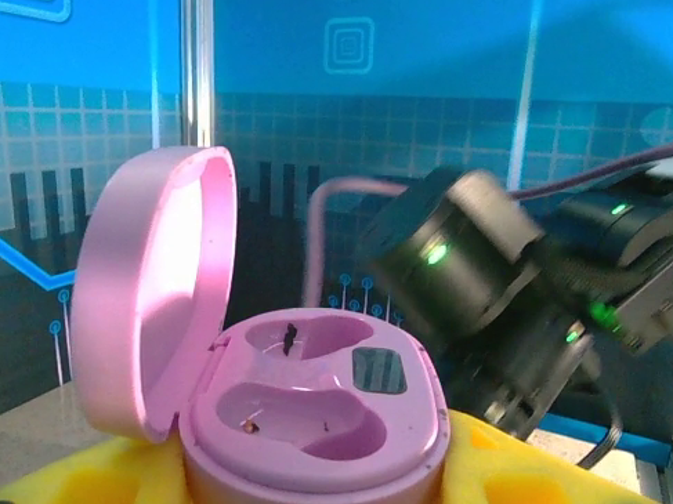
Is the spot at (615, 54) nearer to the point the photo was taken from than the spot at (350, 39)? yes
Depth of the spot at (547, 479) from the viewer, in m? Round it. 0.07 m
Which is further off, the spot at (332, 454) or the spot at (384, 102)? the spot at (384, 102)
Order the spot at (221, 7) and the spot at (492, 148) by distance to the camera: which is closest? the spot at (492, 148)
